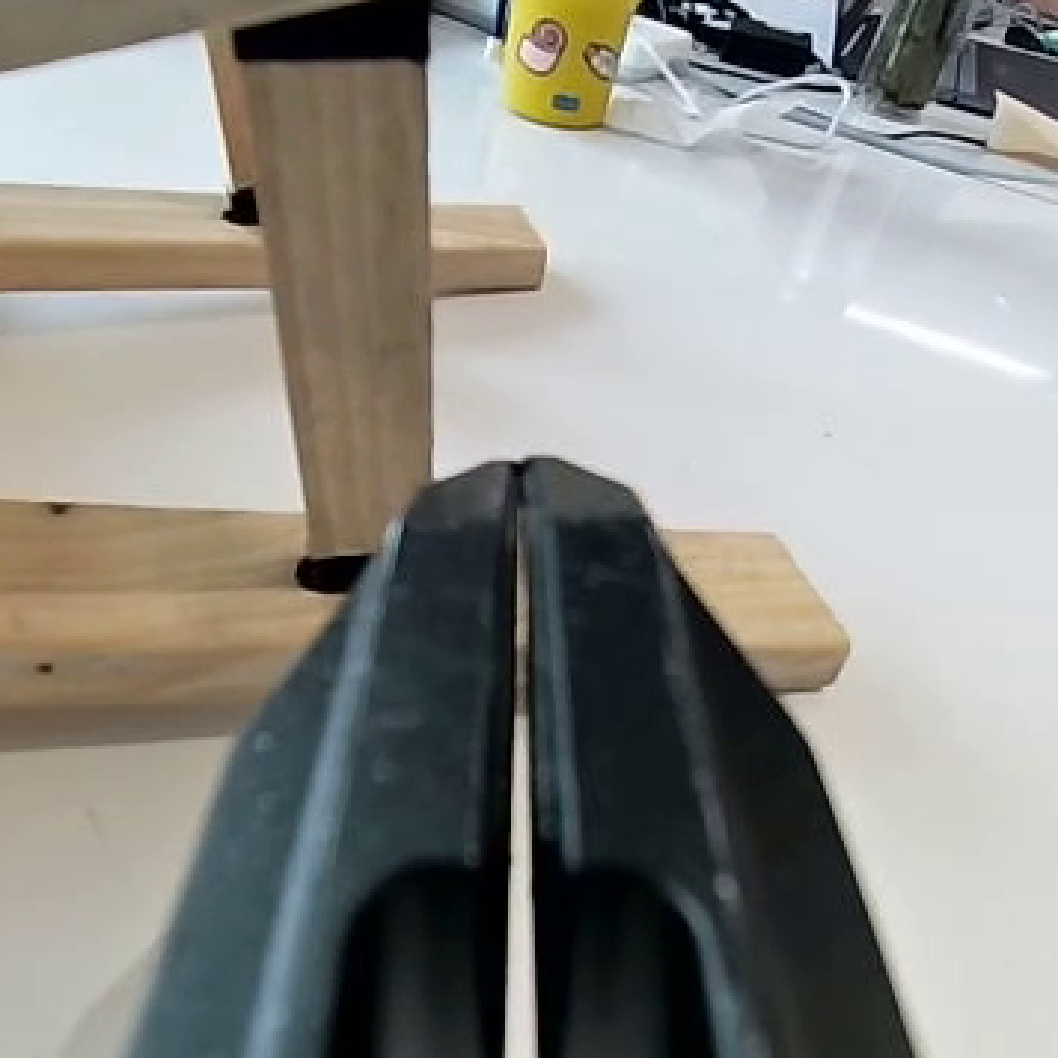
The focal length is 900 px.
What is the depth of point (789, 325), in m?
0.377
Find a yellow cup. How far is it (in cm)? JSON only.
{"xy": [572, 10], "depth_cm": 50.6}
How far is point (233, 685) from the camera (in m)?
0.170
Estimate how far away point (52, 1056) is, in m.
0.134
